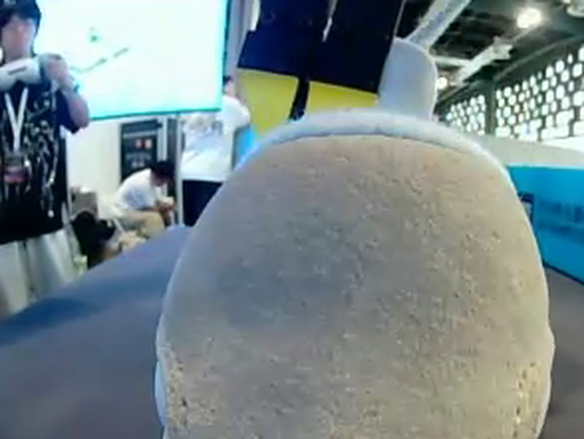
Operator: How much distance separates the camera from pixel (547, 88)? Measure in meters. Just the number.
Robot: 6.34
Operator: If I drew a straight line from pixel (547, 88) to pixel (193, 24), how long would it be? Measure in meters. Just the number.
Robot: 6.89
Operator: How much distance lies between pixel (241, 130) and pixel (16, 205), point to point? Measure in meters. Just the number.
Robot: 2.04
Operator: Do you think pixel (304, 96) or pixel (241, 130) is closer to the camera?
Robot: pixel (304, 96)
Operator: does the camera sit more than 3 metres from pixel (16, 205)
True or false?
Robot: false
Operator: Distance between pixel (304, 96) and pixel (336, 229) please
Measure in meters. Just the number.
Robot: 0.09
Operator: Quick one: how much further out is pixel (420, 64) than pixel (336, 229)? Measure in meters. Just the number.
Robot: 0.08
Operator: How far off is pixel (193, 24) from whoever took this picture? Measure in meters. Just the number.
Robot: 1.82
